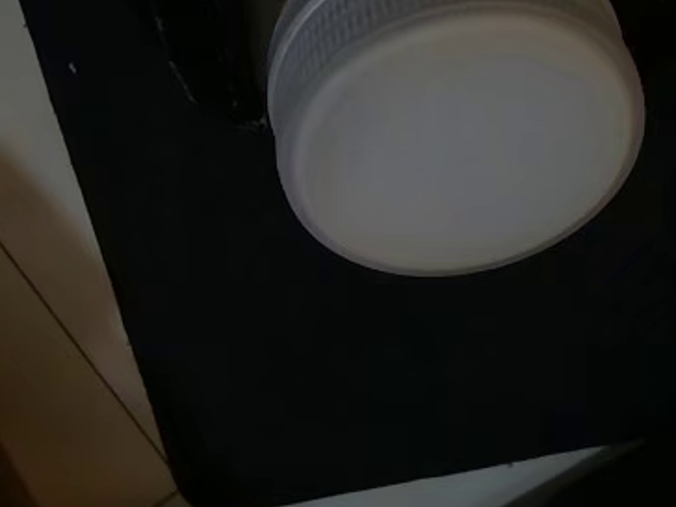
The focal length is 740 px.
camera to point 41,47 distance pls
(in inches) 30.7 inches
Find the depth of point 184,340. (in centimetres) 80.0 centimetres
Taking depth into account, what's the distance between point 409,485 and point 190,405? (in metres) 0.249 metres
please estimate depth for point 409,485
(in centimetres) 76.1 centimetres
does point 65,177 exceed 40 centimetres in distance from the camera Yep
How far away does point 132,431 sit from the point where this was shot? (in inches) 33.0 inches
